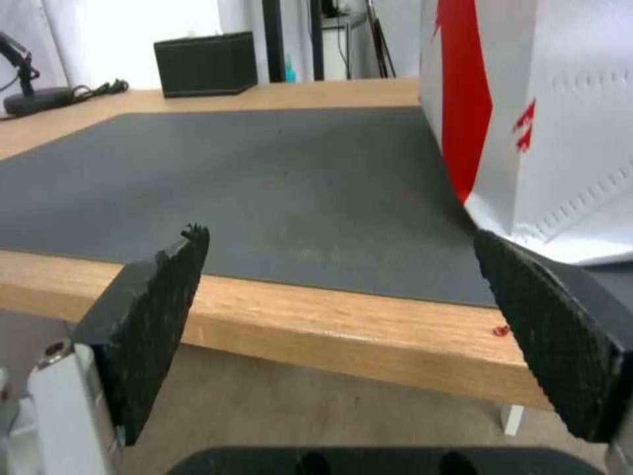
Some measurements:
So how far away from us is the spot at <255, 255> in this picture? I need it in mm. Number only. -> 256
Which of the spot at <105, 66> and the spot at <537, 271> is the camera farther from? -> spot at <105, 66>
Estimate how far from the lens the spot at <484, 423> is. I need it in mm. Number only. -> 986
How far is the spot at <484, 423> to the spot at <105, 66>? I need it in mm. Number only. -> 1405
Where along the depth axis is the spot at <509, 415>, counting from the camera? I need it in mm. Number only. -> 951
Using depth, how far is the spot at <469, 348> from the spot at <537, 271>? I need it in mm. Number only. -> 106
Quick one: depth of the spot at <84, 256>? I need it in mm. Number only. -> 274
